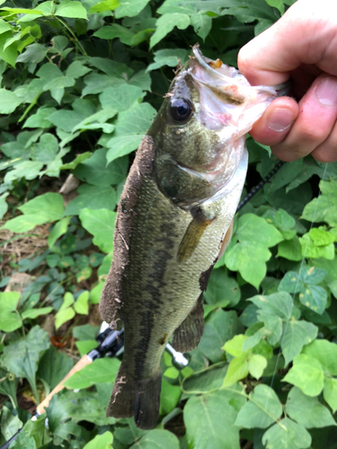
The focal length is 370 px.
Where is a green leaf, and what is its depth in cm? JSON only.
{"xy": [252, 248], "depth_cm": 34.5}
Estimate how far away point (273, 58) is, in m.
0.241
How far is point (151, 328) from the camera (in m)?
0.265
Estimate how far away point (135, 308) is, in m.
0.261
